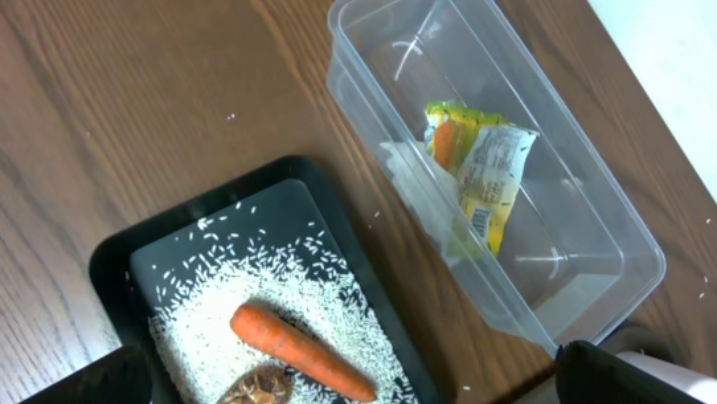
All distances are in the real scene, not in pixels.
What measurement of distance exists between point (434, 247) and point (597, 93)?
0.268m

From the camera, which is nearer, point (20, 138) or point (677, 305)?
point (20, 138)

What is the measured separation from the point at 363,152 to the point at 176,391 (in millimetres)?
256

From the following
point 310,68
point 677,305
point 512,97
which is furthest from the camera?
point 677,305

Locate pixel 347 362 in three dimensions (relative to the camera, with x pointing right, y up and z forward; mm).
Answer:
(-10, -137, 364)

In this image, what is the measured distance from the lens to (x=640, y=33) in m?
0.476

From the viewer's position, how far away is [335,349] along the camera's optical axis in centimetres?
36.4

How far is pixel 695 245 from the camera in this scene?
1.562 feet

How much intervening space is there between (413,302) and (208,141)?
23.3 cm

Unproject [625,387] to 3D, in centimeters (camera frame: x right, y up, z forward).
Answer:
(4.6, -3.2, 7.3)

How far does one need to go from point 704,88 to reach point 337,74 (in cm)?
38.6

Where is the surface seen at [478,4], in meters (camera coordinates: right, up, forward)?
(0.101, 0.167, 0.367)

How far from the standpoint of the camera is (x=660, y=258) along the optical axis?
340mm

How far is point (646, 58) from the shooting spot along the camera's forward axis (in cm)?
48.3

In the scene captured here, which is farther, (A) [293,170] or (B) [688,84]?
(B) [688,84]

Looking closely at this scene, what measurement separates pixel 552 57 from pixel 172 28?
39.3 cm

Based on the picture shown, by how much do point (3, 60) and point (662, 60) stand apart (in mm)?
636

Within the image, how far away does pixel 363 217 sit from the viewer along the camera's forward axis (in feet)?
1.298

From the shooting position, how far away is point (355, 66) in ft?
1.032

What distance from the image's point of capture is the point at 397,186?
15.85 inches

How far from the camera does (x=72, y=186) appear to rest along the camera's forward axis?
1.134 ft

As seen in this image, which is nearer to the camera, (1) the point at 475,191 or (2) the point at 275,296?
(2) the point at 275,296

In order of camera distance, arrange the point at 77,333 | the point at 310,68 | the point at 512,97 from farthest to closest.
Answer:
the point at 310,68 > the point at 512,97 > the point at 77,333
